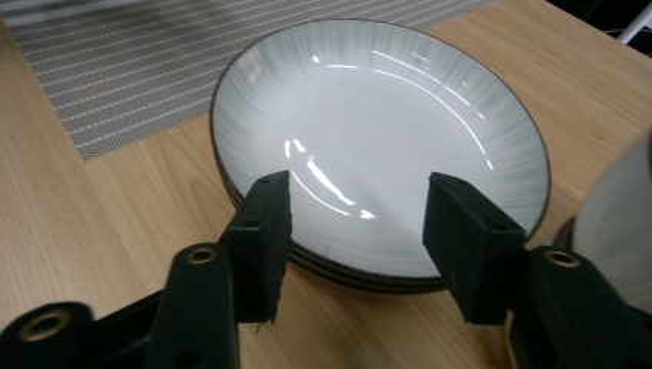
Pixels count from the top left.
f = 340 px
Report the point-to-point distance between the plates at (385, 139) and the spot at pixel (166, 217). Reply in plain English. Just about 0.142 m.
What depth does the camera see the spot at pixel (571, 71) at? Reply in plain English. About 0.328 m.
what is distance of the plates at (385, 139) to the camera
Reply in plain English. 0.225 m from the camera.
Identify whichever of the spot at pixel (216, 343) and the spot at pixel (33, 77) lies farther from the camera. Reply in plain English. It would be the spot at pixel (33, 77).
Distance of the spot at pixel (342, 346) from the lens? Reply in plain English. Somewhere near 0.156 m.
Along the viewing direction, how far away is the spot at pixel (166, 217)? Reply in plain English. That's 0.181 m.
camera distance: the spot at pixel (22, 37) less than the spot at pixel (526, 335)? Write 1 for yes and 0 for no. 0
